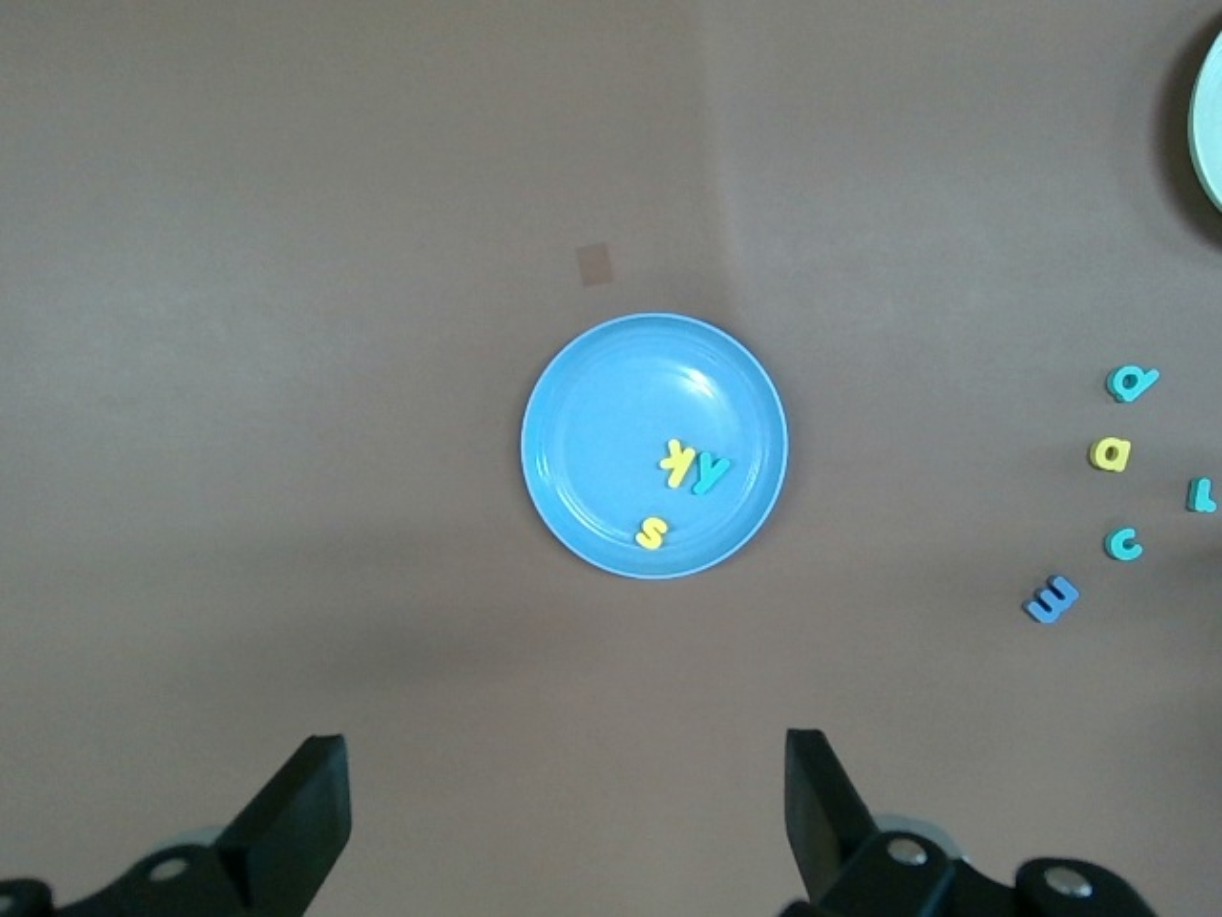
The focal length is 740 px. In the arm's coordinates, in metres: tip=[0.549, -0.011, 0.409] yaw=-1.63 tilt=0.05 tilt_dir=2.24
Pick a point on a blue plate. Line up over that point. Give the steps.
Blue plate: pixel (646, 381)
Spot straight below the gripper: (623, 484)
Gap right in the image ≈ 0.018 m
Gap up in the image ≈ 0.078 m
Image right, in the arm's axes = (cos(yaw), sin(yaw)) = (cos(-1.63), sin(-1.63)) = (-0.059, -0.998)
Image up, in the arm's axes = (-sin(yaw), cos(yaw)) = (0.998, -0.059)
Move = gap right * image right + gap up * image up = 0.018 * (-0.059, -0.998) + 0.078 * (0.998, -0.059) = (0.077, -0.023) m
Target = tip + move = (0.549, -0.011) + (0.077, -0.023) = (0.626, -0.034) m
Length of the move = sqrt(0.077^2 + (-0.023)^2) = 0.080 m
Lined up already (within 0.02 m)? 0.080 >= 0.02, so no
